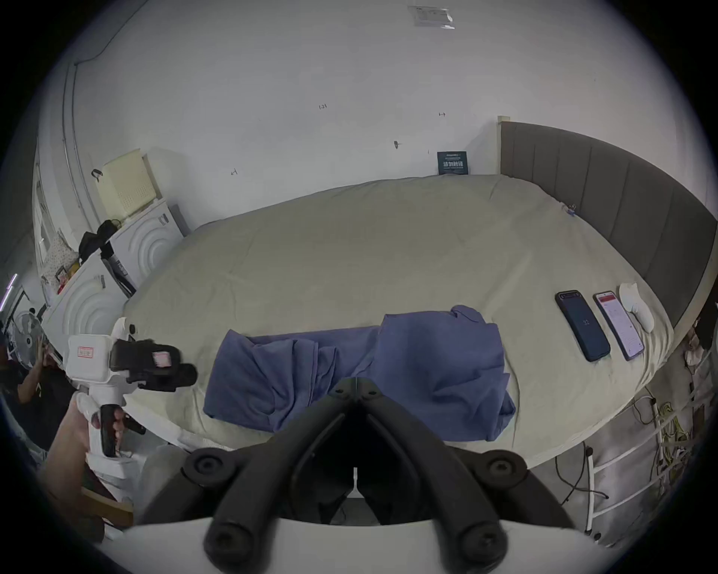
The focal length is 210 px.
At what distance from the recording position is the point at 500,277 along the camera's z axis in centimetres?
35.2

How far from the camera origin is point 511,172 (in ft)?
2.57

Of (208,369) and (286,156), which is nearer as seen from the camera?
(208,369)

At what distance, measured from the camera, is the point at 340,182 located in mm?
1101

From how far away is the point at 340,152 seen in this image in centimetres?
99.1

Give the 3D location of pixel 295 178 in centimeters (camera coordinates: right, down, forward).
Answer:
(-37.0, -63.0, 108.9)

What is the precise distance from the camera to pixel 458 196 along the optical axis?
0.67 metres

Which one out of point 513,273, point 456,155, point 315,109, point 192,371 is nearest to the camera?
point 192,371

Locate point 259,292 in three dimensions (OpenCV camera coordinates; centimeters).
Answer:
(-22.9, 1.1, 45.5)

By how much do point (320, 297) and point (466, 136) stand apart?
117.0 cm

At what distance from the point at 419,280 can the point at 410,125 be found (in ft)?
3.20

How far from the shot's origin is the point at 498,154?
0.88m

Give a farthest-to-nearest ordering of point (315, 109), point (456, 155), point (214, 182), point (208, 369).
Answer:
1. point (214, 182)
2. point (456, 155)
3. point (315, 109)
4. point (208, 369)

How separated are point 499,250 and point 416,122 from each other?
2.956ft

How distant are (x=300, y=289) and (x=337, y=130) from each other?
3.130ft

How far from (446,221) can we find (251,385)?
58.7 cm

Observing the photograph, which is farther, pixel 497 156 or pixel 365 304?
pixel 497 156

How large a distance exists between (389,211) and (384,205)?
0.07 m

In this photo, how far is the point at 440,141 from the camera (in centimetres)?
91.9

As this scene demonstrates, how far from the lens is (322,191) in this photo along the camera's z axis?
3.595 feet

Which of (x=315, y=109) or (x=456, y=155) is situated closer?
(x=315, y=109)

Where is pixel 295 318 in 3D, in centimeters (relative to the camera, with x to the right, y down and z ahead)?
(-11.6, 5.7, 37.7)

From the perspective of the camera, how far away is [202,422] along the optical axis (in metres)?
0.23
